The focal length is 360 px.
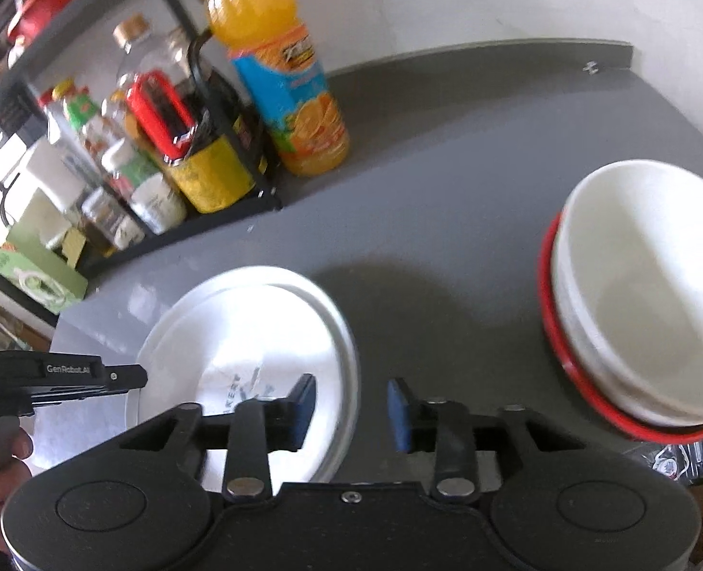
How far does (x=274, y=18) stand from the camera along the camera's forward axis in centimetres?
25.0

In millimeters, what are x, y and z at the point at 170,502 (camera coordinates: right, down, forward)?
(-31, 36, 46)

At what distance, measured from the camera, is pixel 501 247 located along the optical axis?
11.34 inches

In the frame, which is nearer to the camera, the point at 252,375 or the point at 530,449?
the point at 530,449

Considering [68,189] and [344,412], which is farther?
[68,189]

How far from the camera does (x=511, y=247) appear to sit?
28.5 cm

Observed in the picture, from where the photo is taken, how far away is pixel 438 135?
0.390 metres

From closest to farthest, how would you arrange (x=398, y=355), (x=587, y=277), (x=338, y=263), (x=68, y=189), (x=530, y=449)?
(x=530, y=449)
(x=587, y=277)
(x=398, y=355)
(x=338, y=263)
(x=68, y=189)

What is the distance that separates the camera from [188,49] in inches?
9.75

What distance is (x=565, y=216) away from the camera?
0.521 ft

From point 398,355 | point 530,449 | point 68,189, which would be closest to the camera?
point 530,449

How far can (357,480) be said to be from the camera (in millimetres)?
223

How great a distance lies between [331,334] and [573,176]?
11.59 inches

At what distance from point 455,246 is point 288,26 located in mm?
259

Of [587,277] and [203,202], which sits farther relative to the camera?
[203,202]

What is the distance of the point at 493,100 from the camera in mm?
405

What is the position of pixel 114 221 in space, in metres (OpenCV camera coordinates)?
(-0.320, -0.090, 0.399)

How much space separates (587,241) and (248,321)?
25.5 cm

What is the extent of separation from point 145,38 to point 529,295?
42.5 centimetres

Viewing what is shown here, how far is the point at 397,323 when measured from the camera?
28.0 cm

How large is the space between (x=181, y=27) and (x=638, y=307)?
1.477ft

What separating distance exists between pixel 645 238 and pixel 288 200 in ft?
1.169

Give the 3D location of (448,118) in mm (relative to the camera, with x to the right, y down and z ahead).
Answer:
(122, -213, 405)
